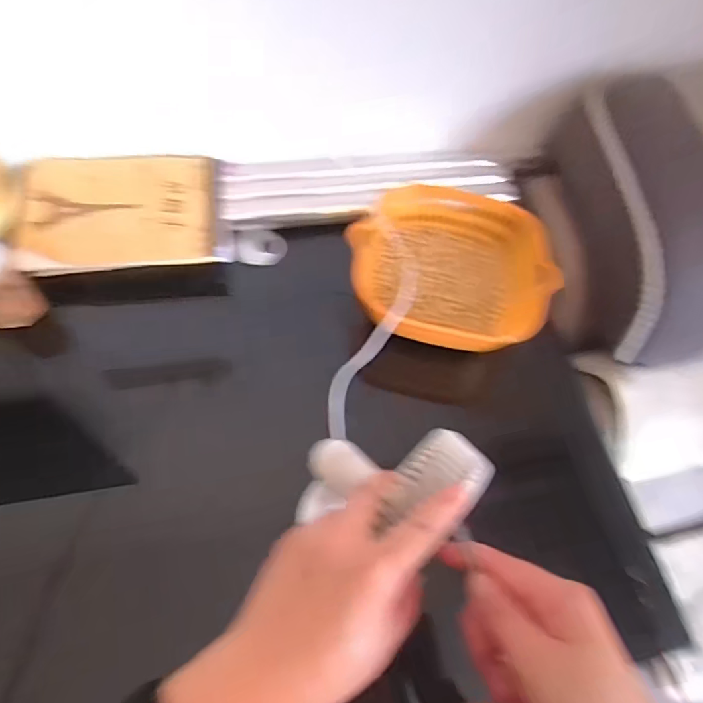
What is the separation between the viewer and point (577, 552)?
51.8 centimetres

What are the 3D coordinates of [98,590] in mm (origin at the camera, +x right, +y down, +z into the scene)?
(-289, 273, 568)

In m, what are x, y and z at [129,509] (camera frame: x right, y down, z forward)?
(-0.275, 0.195, 0.616)

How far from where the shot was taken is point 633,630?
18.79 inches

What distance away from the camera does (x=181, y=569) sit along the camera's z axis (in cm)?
62.3

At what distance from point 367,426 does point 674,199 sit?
1.478ft

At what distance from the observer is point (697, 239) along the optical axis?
55.2 cm

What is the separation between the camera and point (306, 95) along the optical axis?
95.3 centimetres

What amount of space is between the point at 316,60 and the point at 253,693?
3.235 feet

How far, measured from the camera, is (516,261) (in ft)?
1.828

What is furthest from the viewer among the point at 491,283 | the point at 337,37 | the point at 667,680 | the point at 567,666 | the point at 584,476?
the point at 337,37

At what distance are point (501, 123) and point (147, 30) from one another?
0.591 metres

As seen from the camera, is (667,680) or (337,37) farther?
(337,37)

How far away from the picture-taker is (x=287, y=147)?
99.2 cm

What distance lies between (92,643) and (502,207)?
66.1cm

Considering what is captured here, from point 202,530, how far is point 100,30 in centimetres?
73.8

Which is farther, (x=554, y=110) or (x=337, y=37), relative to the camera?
(x=337, y=37)

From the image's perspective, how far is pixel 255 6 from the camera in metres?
0.869

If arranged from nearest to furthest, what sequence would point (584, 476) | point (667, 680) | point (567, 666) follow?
point (567, 666) → point (584, 476) → point (667, 680)

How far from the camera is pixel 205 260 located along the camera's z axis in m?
0.580

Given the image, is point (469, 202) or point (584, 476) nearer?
point (584, 476)

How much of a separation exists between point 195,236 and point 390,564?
442 millimetres

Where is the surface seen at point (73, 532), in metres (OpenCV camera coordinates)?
(-0.319, 0.207, 0.570)
